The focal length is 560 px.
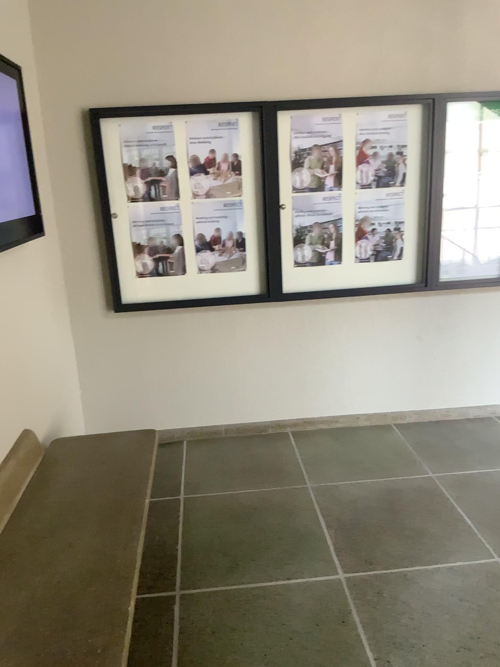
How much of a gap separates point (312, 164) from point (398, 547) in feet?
6.80

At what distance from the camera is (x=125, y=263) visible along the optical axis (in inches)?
128

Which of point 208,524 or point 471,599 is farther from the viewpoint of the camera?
point 208,524

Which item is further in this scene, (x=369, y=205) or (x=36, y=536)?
(x=369, y=205)

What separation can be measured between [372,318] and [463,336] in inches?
24.3

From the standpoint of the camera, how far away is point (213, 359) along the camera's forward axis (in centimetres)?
347

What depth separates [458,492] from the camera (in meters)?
2.82

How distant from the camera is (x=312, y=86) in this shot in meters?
3.09

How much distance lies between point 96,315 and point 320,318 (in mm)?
1366

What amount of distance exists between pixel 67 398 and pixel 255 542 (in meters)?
1.29

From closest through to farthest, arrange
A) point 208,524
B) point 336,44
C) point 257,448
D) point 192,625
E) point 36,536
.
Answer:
point 36,536 → point 192,625 → point 208,524 → point 336,44 → point 257,448

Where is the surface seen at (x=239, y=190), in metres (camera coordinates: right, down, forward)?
(-0.05, -0.78, 3.20)

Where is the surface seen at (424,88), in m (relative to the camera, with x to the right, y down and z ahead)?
(0.99, -1.34, 3.14)

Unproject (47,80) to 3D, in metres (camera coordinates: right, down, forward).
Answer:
(-1.08, -1.31, 2.96)

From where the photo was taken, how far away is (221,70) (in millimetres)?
3027

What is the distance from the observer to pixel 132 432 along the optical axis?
2.70 m

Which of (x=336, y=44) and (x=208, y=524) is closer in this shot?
(x=208, y=524)

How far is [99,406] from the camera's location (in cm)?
348

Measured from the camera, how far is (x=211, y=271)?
3.32m

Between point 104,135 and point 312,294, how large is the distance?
4.94ft

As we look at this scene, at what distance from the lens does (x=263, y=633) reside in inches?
79.6

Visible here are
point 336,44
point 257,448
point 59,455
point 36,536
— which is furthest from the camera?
point 257,448

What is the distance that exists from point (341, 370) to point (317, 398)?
9.5 inches
